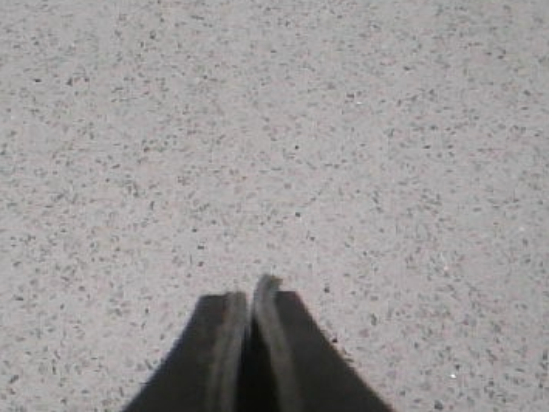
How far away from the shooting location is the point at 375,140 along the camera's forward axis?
319 mm

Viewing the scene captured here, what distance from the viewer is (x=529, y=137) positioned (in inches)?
12.81

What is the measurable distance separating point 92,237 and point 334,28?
0.492ft

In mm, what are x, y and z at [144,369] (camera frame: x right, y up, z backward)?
(-45, -56, -262)

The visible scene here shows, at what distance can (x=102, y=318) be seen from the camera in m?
0.27

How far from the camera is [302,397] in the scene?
87mm

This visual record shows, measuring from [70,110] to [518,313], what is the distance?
0.19 meters

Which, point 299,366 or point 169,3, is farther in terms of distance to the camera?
point 169,3

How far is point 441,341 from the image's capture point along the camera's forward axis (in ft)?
0.90

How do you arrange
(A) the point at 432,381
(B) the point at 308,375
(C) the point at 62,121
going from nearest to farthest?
(B) the point at 308,375 < (A) the point at 432,381 < (C) the point at 62,121

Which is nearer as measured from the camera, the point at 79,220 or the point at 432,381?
the point at 432,381

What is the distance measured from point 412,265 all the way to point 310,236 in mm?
40

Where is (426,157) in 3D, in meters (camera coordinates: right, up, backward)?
(0.063, 0.020, -0.316)

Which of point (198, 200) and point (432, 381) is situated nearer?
point (432, 381)

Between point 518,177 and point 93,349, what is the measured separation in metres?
0.18

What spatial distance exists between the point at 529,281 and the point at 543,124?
0.251 feet

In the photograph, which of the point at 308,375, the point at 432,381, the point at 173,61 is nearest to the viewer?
the point at 308,375

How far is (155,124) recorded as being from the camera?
31.5cm

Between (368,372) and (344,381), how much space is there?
0.18m

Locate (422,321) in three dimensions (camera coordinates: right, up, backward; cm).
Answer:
(5.3, -4.1, -27.9)

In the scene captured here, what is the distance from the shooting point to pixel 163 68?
0.33 m

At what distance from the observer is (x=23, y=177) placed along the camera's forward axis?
29.7cm

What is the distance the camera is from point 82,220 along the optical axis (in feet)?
0.95
